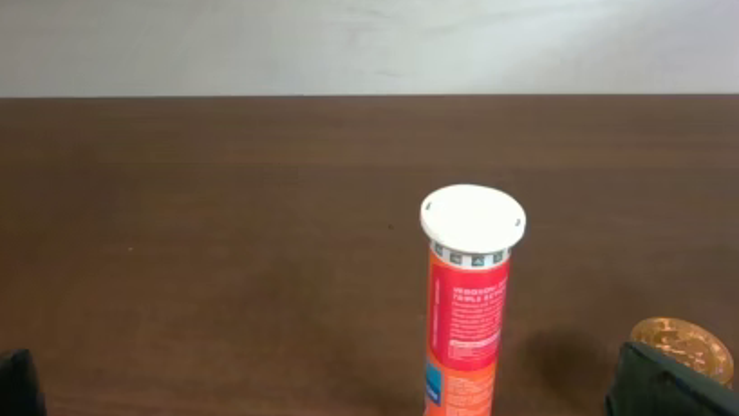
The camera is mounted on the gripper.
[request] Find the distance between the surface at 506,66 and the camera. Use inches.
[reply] 23.6 inches.
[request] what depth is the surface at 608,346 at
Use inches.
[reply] 13.0 inches.
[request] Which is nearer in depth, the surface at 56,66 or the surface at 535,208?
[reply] The surface at 535,208.
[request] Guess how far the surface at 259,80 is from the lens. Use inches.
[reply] 24.7 inches.
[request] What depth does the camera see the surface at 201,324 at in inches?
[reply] 13.8 inches.
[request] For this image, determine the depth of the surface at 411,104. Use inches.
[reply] 23.9 inches.
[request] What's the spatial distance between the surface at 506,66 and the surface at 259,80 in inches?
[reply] 10.3 inches.
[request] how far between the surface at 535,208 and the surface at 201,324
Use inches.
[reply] 9.9 inches.
